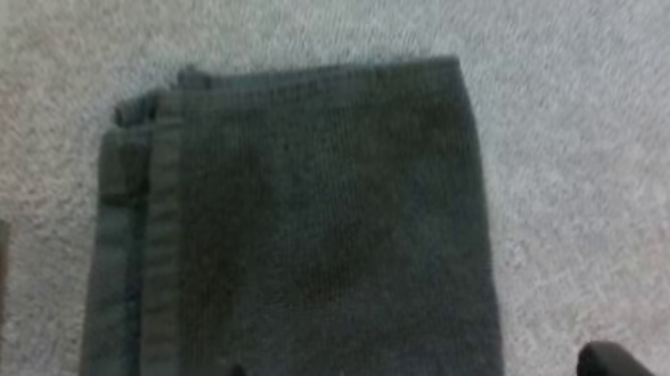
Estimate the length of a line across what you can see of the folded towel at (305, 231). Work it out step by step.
Physical size ≈ 13.9 cm
Edge pixels: (96, 231), (487, 231)
Apparent size = 487 − 96 = 391 px
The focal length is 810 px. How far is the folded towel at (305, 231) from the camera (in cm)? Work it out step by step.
Depth = focal length × physical size / apparent size = 810 × 13.9 / 391 = 28.8 cm
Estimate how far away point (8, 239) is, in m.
0.295
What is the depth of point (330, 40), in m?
0.308
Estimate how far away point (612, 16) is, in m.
0.327
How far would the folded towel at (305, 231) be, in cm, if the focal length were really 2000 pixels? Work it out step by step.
Depth = focal length × physical size / apparent size = 2000 × 13.9 / 391 = 71.1 cm
